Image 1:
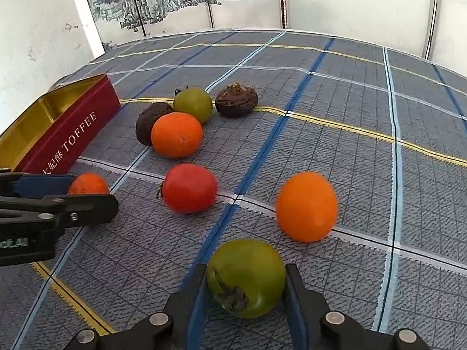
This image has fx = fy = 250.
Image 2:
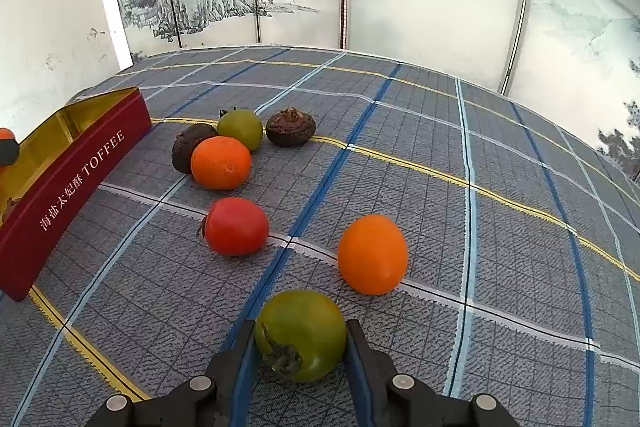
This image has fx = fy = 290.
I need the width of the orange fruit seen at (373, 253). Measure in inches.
Looks like 1.3 in.
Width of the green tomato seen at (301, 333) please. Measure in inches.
It measures about 1.3 in.
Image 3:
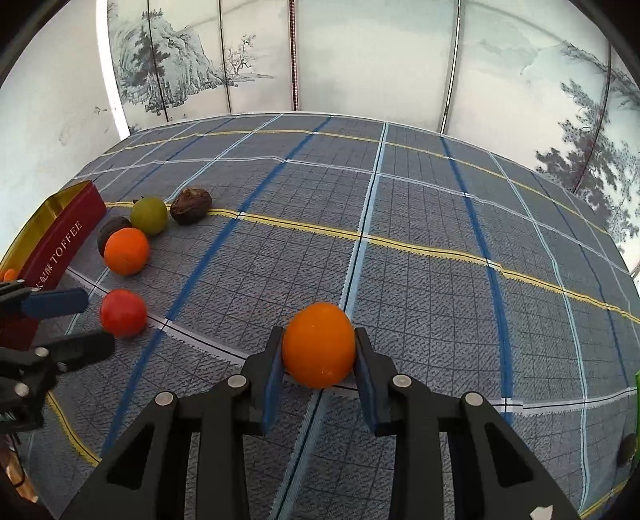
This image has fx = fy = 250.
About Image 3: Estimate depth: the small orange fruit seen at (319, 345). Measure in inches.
It's 3.8 in away.
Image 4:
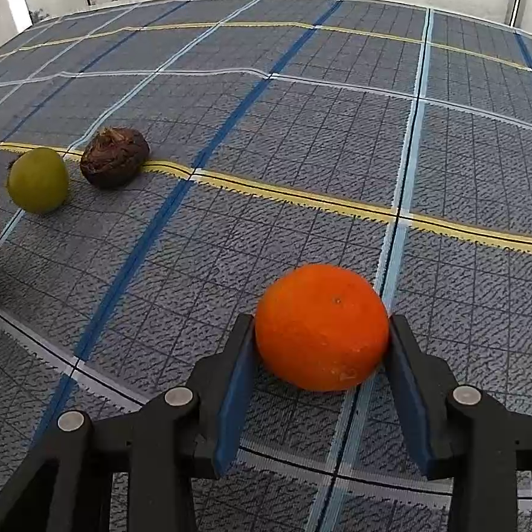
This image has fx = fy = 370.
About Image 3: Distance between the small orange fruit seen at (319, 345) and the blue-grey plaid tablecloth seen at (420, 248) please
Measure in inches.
The distance is about 4.6 in.
